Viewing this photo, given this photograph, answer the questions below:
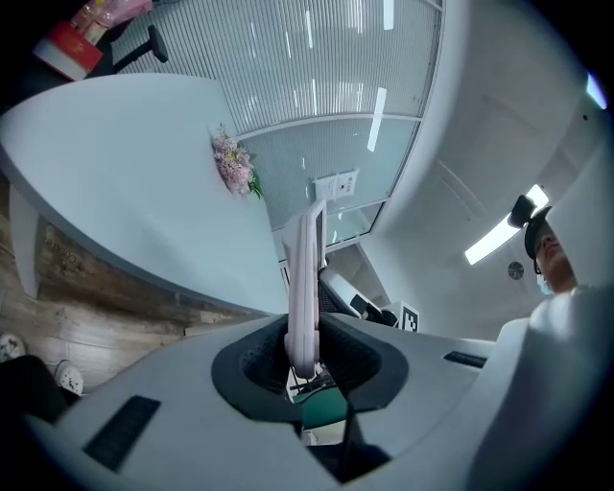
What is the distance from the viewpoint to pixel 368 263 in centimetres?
272.5

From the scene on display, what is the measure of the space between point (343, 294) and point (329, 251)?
270.7 centimetres

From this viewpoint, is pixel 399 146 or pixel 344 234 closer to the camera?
pixel 399 146

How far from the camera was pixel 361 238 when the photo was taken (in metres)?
2.83

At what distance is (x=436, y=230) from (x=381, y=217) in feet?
3.38

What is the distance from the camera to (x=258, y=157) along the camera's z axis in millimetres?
996

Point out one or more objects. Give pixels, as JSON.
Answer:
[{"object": "calculator", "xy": [309, 278]}]

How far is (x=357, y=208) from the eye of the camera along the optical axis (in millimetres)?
1936

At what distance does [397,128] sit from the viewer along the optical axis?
40.45 inches

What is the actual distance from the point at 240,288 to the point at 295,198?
4.260 ft

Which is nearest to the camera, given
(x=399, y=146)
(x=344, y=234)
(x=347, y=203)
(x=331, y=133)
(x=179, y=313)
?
(x=179, y=313)

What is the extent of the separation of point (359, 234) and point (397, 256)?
96.4 cm

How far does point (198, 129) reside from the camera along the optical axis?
0.27 m

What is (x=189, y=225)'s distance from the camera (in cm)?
19.9

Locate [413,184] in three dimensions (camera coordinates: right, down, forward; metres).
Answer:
(1.603, -0.908, 1.810)

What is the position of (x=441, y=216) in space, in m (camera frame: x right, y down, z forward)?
(2.178, -0.461, 1.838)

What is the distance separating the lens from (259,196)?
1.899 feet

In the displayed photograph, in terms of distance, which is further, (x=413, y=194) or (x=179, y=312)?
(x=413, y=194)
